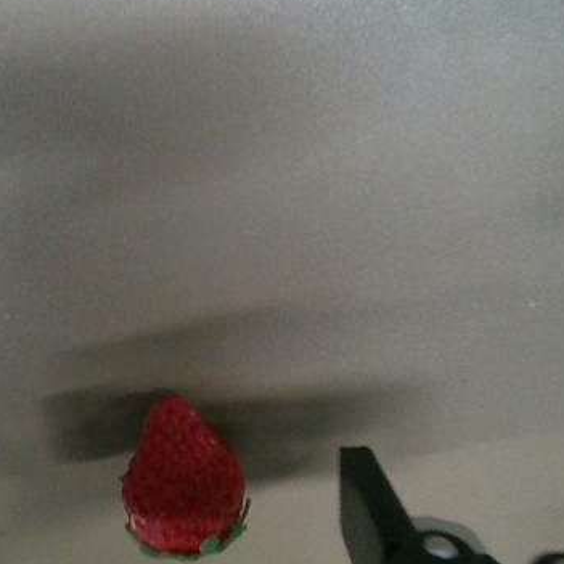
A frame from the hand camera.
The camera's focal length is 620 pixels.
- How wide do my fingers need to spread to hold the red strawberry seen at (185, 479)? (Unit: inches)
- 1.2 in
